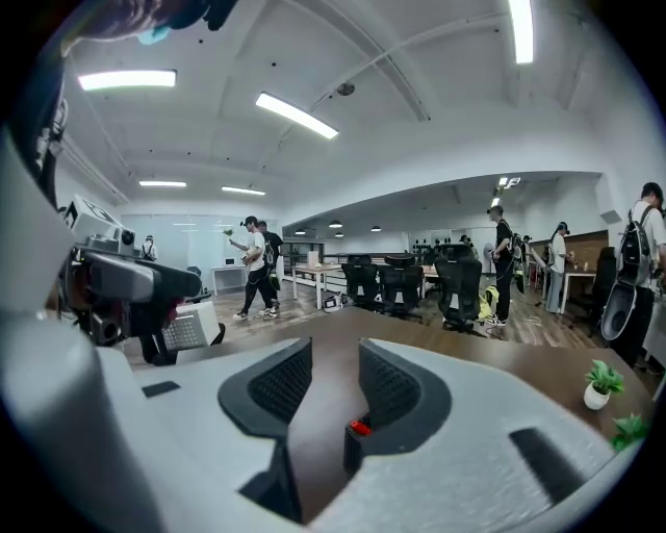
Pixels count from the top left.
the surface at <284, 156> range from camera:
3.626 m
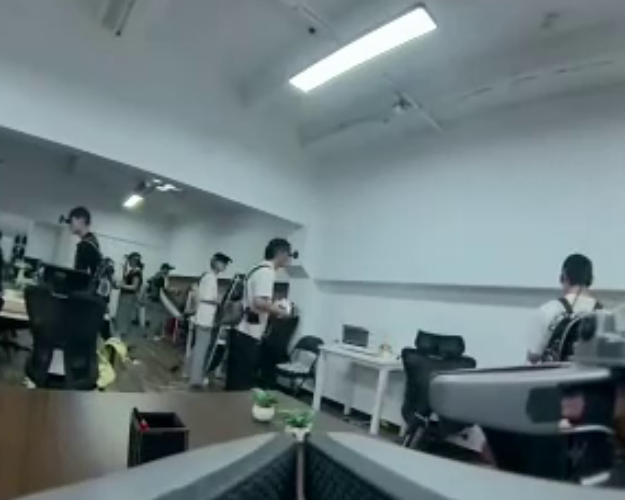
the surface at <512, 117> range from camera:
2.657 m
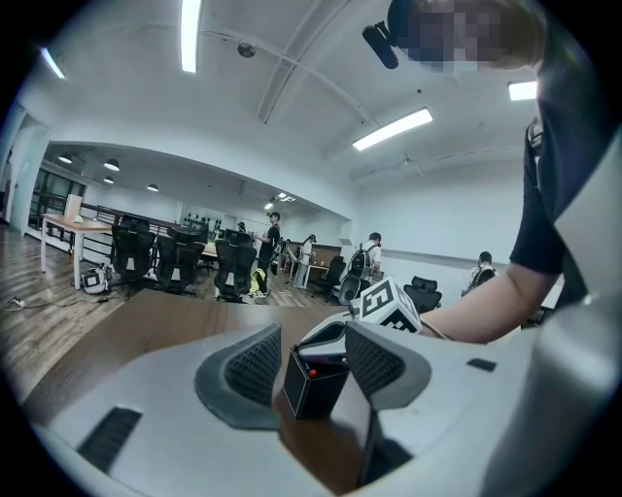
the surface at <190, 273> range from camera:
1.477 m
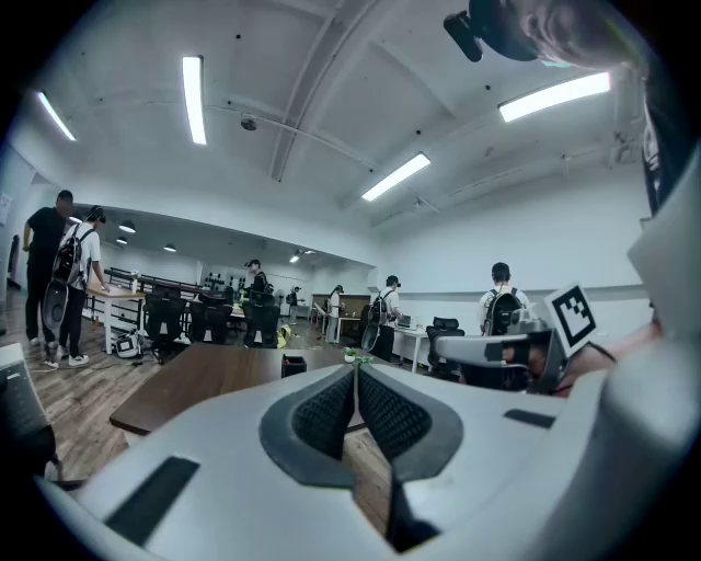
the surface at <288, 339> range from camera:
3.984 m
